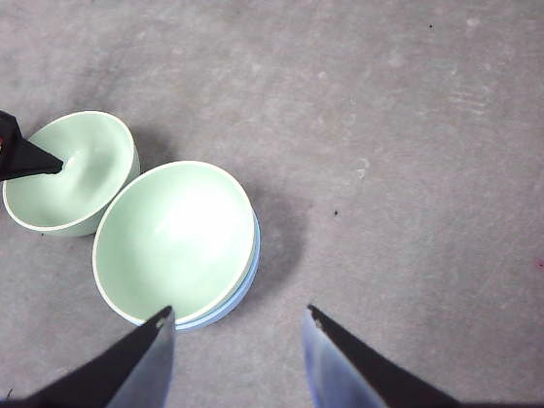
**Question:** At which pixel can you see the lone bowl, and how far away, in mm?
**Answer:** <67, 185>, 460 mm

